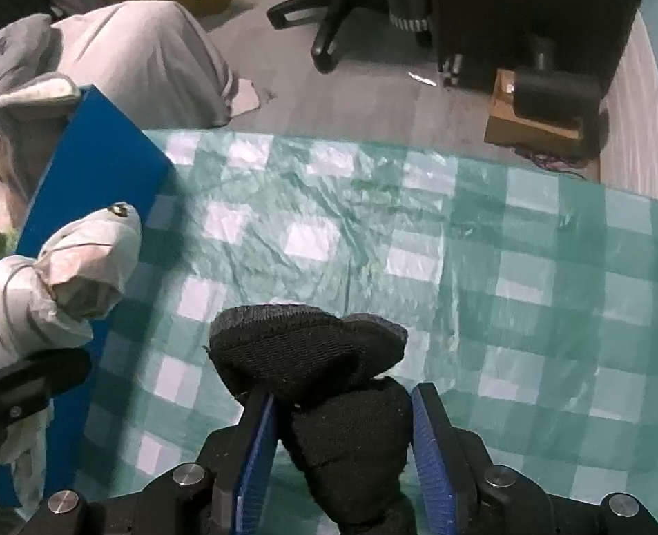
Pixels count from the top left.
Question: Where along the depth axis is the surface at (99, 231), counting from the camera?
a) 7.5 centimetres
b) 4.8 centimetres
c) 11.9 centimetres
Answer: c

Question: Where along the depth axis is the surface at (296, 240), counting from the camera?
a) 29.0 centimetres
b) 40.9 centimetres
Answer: a

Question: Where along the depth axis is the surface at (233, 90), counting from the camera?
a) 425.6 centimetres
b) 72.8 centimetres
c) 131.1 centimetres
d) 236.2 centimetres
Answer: c

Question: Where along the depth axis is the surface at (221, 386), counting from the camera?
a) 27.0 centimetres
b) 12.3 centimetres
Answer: a

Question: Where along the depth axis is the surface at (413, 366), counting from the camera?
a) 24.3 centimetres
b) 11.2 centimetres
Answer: a

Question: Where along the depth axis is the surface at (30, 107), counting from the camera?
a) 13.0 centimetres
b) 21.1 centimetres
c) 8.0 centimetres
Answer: b

